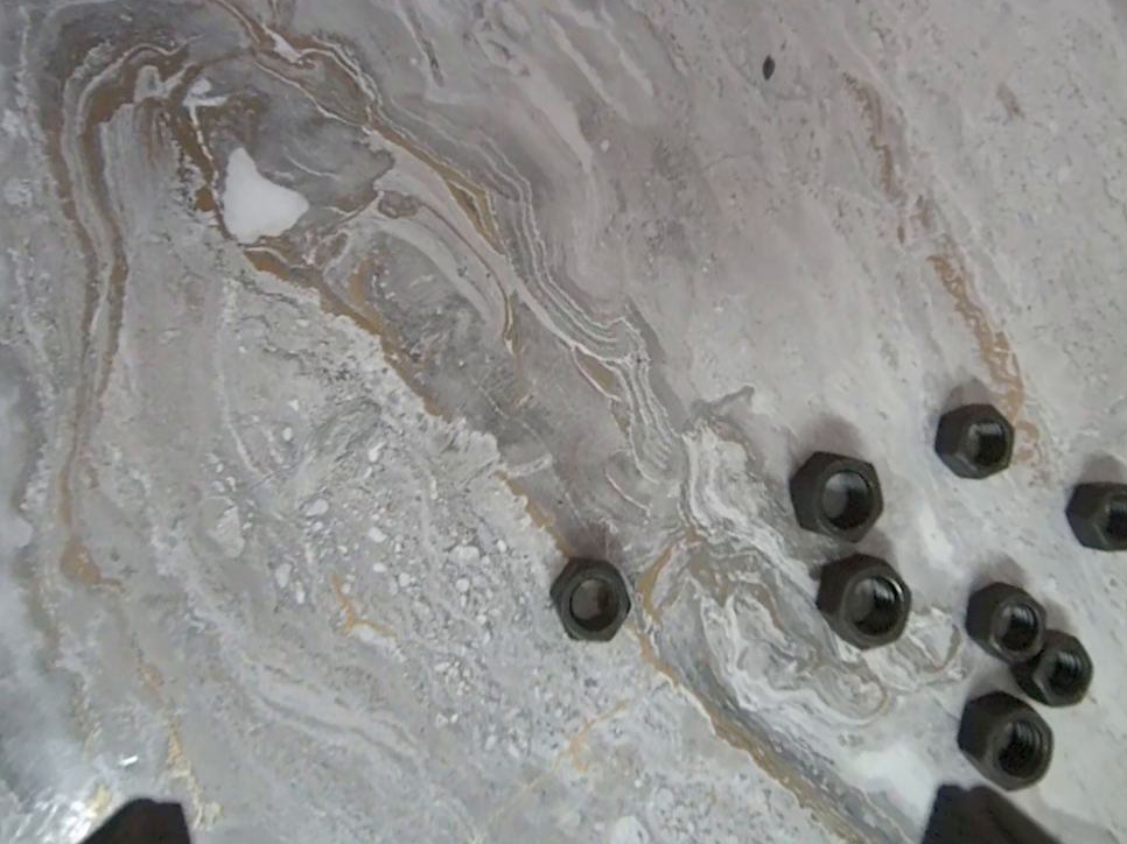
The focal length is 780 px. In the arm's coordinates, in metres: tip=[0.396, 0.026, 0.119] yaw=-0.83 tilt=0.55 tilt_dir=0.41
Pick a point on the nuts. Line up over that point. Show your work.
Nuts: pixel (866, 599)
Where the gripper would land: (477, 609)
Gap right in the image ≈ 0.106 m
Gap up in the image ≈ -0.001 m
Image right, in the arm's axes = (cos(yaw), sin(yaw)) = (cos(-0.83), sin(-0.83)) = (0.675, -0.738)
Image up, in the arm's axes = (-sin(yaw), cos(yaw)) = (0.738, 0.675)
Move = gap right × image right + gap up × image up = 0.106 × (0.675, -0.738) + (-0.001) × (0.738, 0.675) = (0.071, -0.079) m
Goal = tip + move = (0.396, 0.026) + (0.071, -0.079) = (0.467, -0.053) m
Length of the move = √(0.071² + (-0.079)²) = 0.106 m
Lined up already (within 0.02 m)? 0.106 ≥ 0.02, so no
